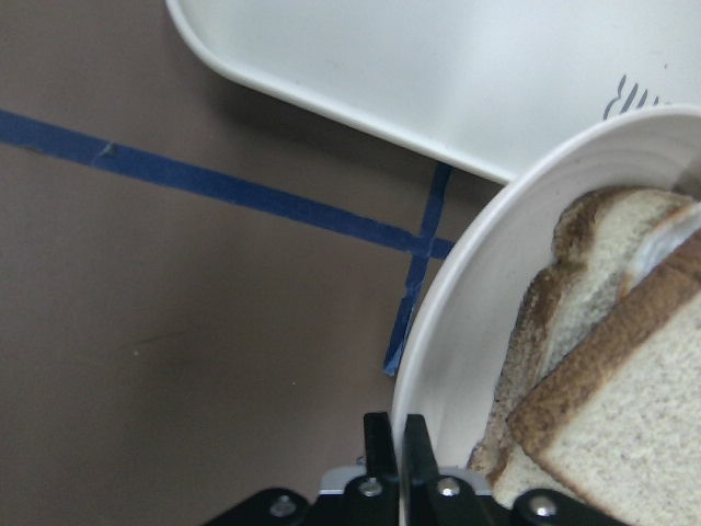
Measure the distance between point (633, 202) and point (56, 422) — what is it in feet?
0.708

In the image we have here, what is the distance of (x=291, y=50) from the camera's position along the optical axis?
203 mm

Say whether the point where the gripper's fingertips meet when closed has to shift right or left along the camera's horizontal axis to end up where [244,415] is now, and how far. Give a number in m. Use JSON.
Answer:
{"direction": "left", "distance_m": 0.059}

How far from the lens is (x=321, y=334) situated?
22.9 centimetres

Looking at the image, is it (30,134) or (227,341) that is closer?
(30,134)

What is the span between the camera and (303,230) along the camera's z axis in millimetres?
219

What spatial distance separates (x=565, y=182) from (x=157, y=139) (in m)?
0.143

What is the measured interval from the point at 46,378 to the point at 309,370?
102 mm

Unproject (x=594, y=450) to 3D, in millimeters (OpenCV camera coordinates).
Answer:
(77, 61, 163)

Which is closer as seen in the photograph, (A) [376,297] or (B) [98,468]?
(B) [98,468]

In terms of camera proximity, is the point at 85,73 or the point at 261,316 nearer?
the point at 85,73

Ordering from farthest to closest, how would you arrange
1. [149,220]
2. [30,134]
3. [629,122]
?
[149,220] > [30,134] > [629,122]

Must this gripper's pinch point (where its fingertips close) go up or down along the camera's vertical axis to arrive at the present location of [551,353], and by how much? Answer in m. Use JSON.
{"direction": "up", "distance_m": 0.029}

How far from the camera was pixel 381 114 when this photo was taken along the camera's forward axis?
22.6 centimetres

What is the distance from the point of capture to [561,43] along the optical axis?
0.891 ft

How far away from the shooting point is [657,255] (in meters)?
0.164

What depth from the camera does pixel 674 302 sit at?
16.1 cm

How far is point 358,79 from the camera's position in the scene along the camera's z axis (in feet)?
0.716

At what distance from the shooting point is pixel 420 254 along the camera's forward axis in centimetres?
24.8

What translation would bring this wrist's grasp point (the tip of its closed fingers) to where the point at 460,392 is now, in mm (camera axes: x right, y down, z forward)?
(23, -16, 5)

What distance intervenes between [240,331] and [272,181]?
6.4 centimetres

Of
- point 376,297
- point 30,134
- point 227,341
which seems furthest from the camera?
point 376,297

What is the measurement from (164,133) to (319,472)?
16.5cm

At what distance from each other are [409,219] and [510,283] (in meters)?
0.085

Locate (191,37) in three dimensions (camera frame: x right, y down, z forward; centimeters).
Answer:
(-5.8, -7.9, 17.8)

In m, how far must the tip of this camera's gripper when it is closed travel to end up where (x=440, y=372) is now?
0.028

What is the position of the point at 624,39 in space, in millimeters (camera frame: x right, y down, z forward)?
(157, -130, 294)
